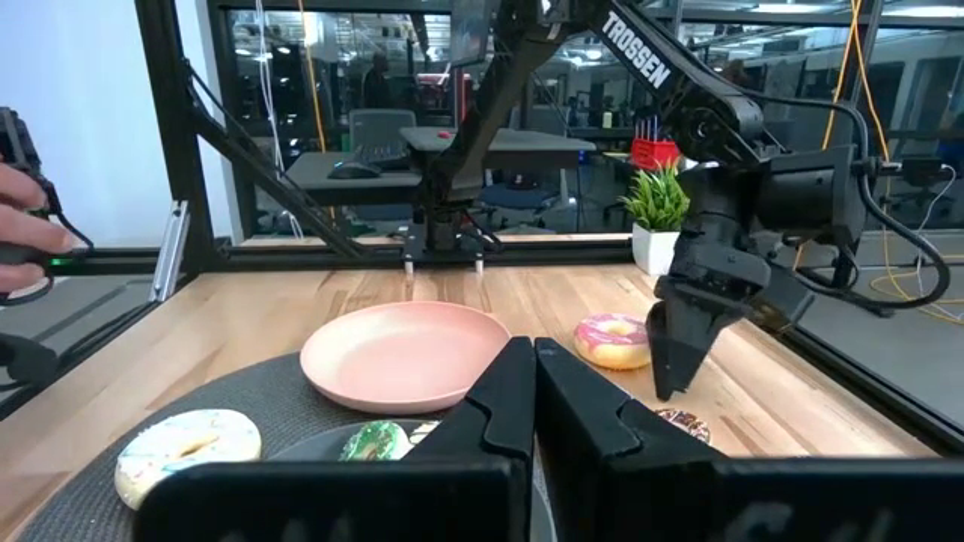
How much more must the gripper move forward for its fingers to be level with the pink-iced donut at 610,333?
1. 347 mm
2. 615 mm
1
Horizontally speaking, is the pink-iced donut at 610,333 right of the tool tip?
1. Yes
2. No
1
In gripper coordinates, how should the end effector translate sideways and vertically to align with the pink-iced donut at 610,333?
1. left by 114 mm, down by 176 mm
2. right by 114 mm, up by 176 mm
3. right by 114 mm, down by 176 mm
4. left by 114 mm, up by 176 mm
3
